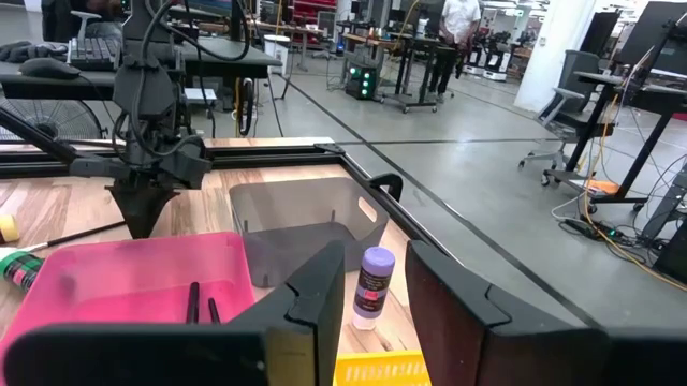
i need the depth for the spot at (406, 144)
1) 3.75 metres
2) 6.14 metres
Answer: 1)
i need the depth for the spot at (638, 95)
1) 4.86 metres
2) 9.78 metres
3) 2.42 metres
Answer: 3)
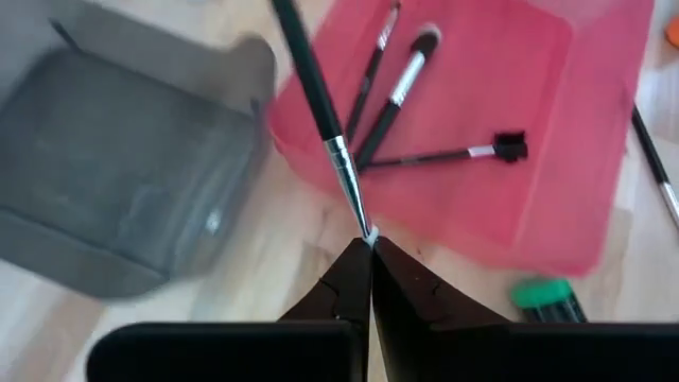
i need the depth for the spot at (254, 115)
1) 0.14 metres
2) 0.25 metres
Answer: 2)
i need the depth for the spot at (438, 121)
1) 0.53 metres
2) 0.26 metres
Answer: 2)
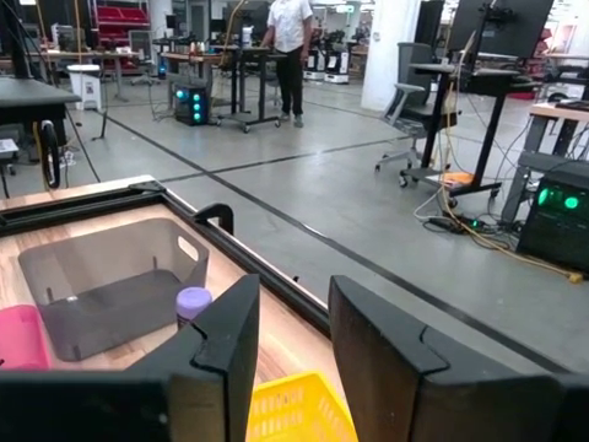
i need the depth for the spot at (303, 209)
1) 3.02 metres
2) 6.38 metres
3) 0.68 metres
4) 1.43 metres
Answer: 1)
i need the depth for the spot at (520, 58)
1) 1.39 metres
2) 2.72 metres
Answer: 2)
